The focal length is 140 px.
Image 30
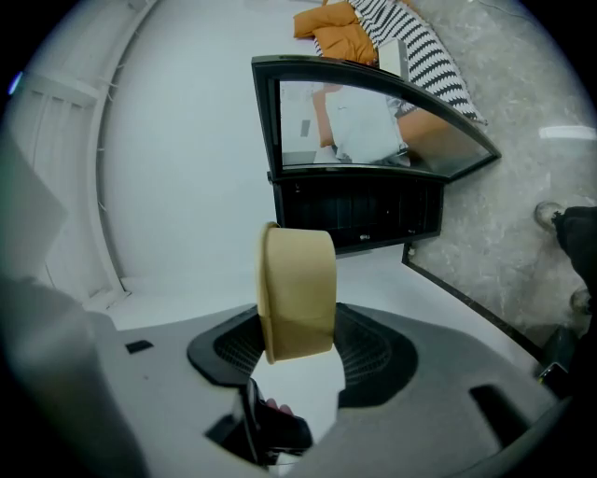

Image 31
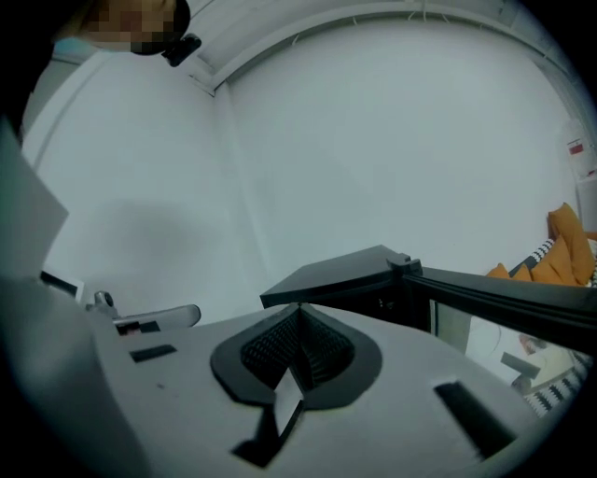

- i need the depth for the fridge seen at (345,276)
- 307 millimeters
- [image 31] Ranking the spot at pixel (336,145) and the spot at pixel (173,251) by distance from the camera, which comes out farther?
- the spot at pixel (336,145)
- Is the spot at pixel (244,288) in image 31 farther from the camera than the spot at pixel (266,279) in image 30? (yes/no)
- yes
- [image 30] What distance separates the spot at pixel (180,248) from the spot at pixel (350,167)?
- 1193 millimeters
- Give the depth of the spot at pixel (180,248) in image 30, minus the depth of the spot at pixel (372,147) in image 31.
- 325 millimeters
